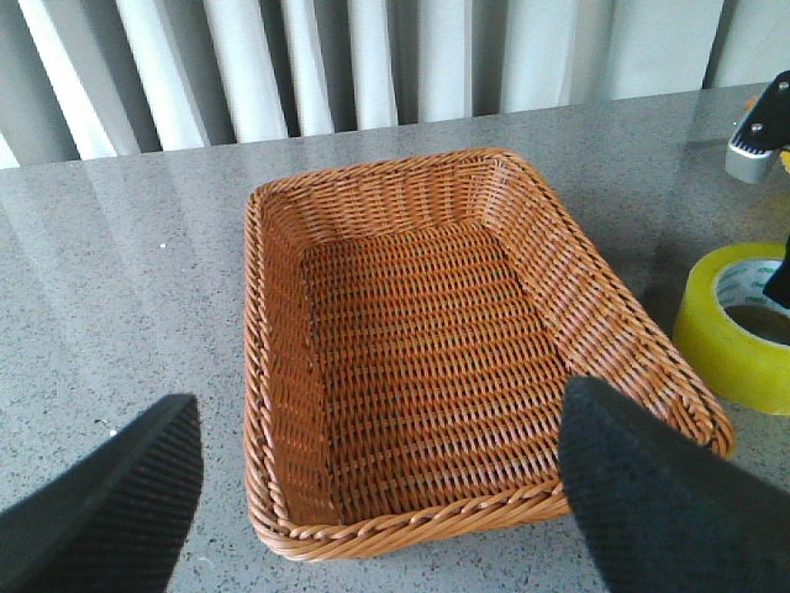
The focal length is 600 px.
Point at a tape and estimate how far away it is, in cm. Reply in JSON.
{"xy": [742, 358], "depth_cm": 37.6}
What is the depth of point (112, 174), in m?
0.68
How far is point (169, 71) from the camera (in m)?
0.66
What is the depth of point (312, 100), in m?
0.71
